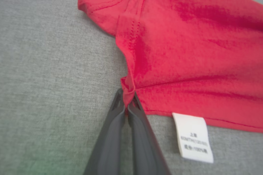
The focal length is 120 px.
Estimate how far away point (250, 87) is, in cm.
11.0
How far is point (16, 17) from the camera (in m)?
0.106
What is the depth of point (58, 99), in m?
0.084
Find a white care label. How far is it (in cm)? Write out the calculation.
Location: (192, 137)
Endpoints: (189, 115), (197, 160)
Size in pixels = sqrt((197 - 189)^2 + (160 - 115)^2) = 46 px
Physical size ≈ 3.2 cm
Distance = focal length * physical size / size in pixels = 120 * 3.2 / 46 = 8.3 cm
